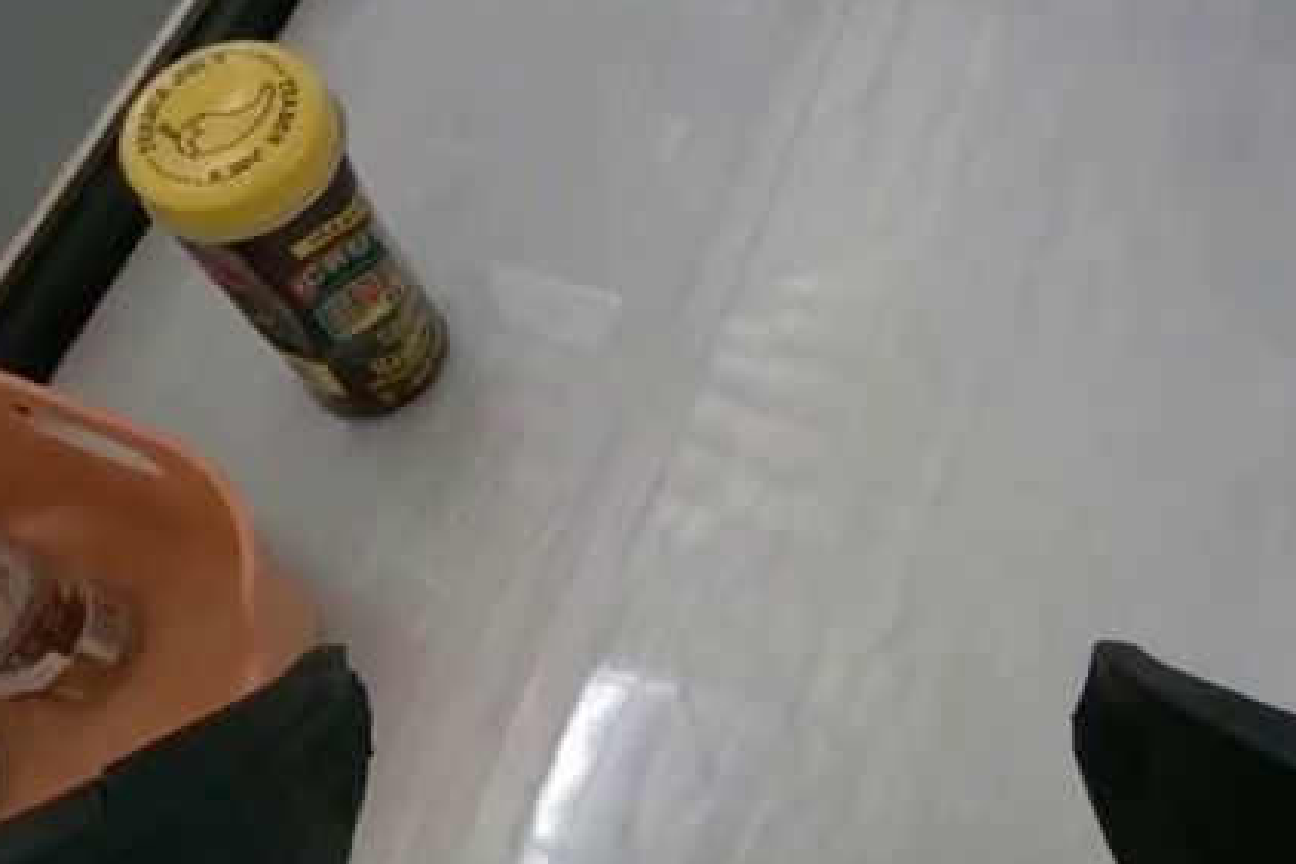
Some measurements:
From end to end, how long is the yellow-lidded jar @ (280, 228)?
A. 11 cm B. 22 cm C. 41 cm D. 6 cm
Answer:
A.
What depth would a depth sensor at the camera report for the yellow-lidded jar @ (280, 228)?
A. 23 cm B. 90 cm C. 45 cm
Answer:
A.
